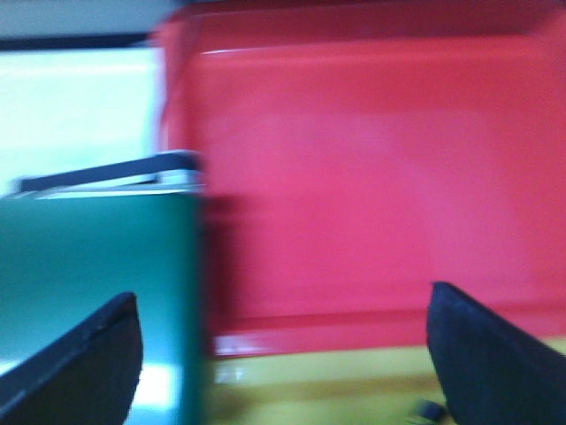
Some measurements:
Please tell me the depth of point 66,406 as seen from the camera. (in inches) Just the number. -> 3.1
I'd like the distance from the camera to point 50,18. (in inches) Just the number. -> 13.3
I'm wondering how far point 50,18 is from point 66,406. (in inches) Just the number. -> 13.5
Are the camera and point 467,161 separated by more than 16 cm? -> yes
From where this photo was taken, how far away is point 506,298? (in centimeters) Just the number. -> 28.0
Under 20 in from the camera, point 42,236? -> yes
